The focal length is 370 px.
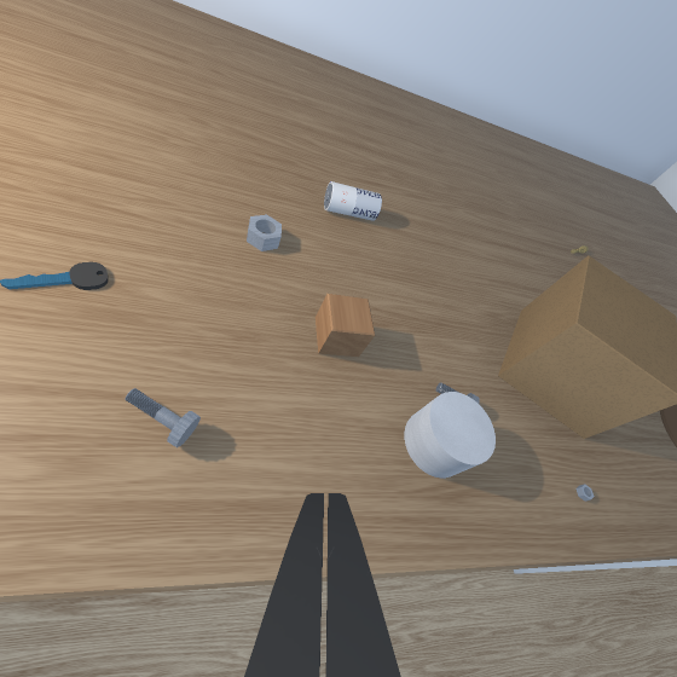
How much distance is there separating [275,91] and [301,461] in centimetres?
44.1

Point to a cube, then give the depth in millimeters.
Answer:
(343, 325), 246 millimeters

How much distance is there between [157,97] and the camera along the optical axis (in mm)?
364

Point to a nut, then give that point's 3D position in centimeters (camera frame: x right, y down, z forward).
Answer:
[264, 226], at (-6.2, -9.3, 30.8)

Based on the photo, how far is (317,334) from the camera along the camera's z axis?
27.1cm

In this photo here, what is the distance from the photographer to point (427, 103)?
1.953ft

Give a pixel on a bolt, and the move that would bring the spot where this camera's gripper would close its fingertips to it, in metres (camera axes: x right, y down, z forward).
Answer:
(166, 417), offset (-0.087, 0.001, 0.101)

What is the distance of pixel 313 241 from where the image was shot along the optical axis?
1.076ft

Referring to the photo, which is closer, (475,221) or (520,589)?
(475,221)

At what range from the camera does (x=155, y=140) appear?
1.079 feet

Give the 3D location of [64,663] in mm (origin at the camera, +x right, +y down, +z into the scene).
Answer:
(-460, 546, 624)

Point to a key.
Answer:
[76,277]

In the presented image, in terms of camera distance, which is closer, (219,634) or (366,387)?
(366,387)

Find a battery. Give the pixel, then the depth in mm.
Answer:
[352,201], 344 mm

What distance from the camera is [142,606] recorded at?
693mm

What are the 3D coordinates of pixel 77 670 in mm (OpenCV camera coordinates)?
(-438, 558, 624)

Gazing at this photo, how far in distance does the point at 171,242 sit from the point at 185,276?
33 millimetres

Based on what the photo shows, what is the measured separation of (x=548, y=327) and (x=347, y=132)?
332 millimetres

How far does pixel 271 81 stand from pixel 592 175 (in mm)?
589

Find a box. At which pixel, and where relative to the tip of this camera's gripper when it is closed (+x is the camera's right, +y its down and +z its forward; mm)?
(594, 351), offset (180, -32, 163)

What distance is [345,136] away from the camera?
448mm

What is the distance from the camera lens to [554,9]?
0.527 metres

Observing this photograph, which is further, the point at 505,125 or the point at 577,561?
the point at 505,125
